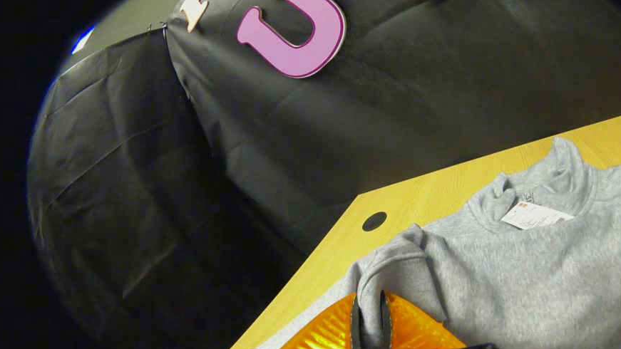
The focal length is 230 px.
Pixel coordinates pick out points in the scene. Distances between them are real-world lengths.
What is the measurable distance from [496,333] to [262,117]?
2.245ft

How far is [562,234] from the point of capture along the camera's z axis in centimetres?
9.3

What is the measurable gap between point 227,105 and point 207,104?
12.5 centimetres

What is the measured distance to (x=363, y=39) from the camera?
0.352 metres

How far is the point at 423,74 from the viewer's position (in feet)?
1.087

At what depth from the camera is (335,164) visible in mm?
582

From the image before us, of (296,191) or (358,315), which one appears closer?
(358,315)

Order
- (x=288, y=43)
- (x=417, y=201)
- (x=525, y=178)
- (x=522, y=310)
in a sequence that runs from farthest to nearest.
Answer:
(x=288, y=43), (x=417, y=201), (x=525, y=178), (x=522, y=310)

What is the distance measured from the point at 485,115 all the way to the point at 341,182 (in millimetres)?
401

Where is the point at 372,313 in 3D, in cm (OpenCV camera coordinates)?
(2.7, 7.9, 9.2)

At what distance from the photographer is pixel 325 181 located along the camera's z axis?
63.6 cm

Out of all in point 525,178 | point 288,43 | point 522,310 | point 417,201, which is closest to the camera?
point 522,310

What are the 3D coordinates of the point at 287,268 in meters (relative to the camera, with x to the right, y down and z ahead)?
(-0.104, 0.400, 0.810)

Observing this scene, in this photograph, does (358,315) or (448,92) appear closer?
(358,315)

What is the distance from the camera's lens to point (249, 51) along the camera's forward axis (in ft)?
1.754

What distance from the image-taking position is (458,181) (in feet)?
1.127

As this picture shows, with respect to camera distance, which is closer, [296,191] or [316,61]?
[316,61]

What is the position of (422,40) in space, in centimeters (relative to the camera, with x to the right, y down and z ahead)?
(16.6, -26.7, 29.2)

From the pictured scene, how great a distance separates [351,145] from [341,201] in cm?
20.6

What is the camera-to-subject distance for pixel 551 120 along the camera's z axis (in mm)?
215

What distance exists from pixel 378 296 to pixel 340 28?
0.474 metres

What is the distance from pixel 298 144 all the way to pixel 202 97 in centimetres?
46.9

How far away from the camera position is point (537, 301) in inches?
2.76
